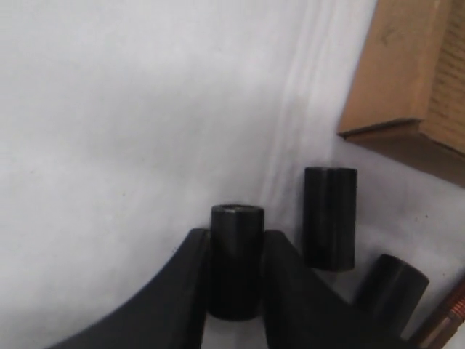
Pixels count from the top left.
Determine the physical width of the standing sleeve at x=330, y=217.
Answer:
17mm
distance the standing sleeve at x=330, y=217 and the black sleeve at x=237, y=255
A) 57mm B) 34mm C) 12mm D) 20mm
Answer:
B
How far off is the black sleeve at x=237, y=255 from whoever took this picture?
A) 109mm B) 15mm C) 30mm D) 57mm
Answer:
A
